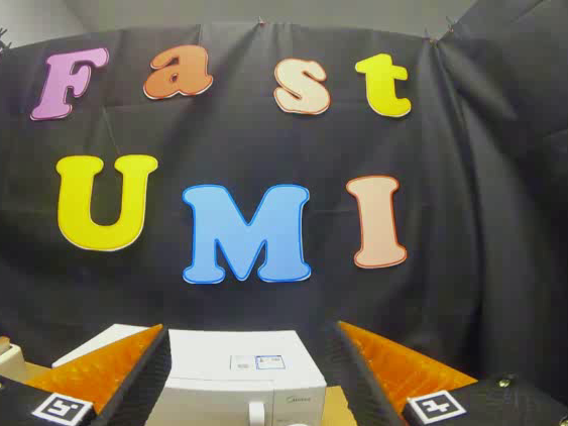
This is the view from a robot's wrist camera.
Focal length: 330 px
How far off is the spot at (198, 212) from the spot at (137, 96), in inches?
19.8 inches
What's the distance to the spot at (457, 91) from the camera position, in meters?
0.999 meters
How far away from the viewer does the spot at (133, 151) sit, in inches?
35.7 inches
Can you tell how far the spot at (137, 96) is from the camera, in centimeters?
94.7 centimeters
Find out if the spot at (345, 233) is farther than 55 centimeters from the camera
Yes
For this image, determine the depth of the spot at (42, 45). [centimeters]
93.2 centimeters
